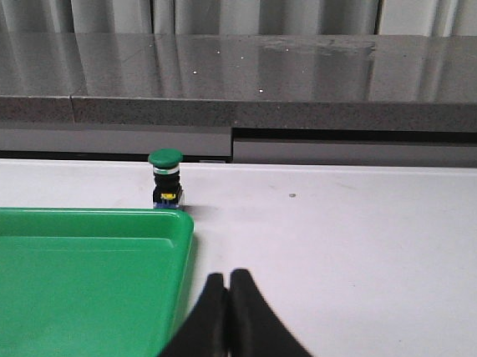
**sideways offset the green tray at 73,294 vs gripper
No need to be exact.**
Left 5 inches

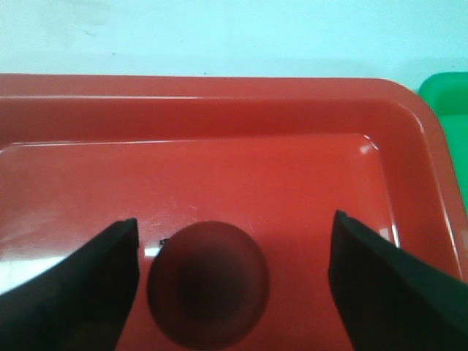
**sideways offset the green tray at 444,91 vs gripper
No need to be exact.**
Right 5 inches

